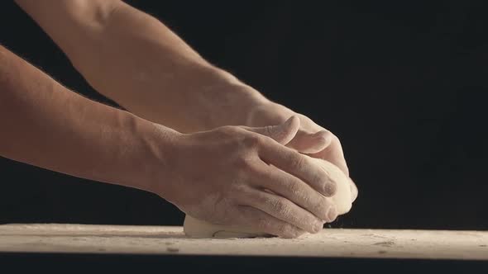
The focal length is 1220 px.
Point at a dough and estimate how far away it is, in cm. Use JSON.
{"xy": [246, 232], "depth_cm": 120.3}
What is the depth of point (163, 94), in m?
1.417
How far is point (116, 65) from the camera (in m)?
1.461
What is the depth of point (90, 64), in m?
1.478
